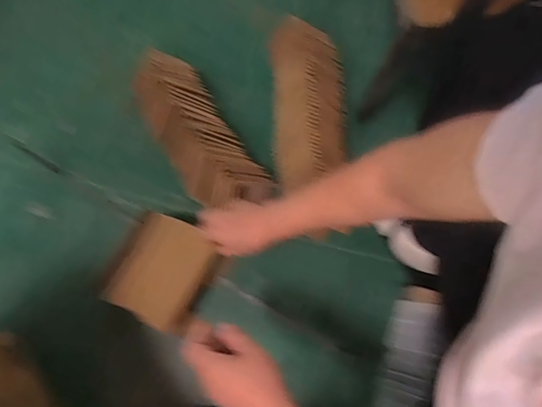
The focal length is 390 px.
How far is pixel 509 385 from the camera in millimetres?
251

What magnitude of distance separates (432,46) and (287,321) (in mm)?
471

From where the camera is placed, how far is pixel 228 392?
39.2 centimetres

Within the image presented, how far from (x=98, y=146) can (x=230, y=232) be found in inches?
15.30

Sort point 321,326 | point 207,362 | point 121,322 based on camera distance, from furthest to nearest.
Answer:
point 121,322 → point 321,326 → point 207,362

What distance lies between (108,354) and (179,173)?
0.354 metres

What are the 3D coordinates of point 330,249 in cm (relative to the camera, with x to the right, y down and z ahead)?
(10.6, 8.2, 70.2)

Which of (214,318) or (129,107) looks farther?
(129,107)

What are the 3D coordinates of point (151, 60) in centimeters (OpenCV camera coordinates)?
(-22.2, -26.6, 72.9)

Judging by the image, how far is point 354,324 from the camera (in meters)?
0.661

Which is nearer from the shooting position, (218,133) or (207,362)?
(207,362)

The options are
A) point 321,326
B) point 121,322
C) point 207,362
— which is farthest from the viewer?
point 121,322

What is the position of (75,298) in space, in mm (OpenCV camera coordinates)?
(-361, 175, 727)

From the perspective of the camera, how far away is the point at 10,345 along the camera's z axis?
63.2cm

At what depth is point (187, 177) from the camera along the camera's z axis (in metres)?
0.680

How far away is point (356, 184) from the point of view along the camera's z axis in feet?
1.344

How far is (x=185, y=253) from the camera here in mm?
697

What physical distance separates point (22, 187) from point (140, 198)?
22.8cm

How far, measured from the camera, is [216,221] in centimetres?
57.8

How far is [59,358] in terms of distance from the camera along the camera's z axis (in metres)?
0.674

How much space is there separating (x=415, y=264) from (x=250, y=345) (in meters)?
0.332

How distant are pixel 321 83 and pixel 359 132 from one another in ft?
0.471

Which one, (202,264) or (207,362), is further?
(202,264)
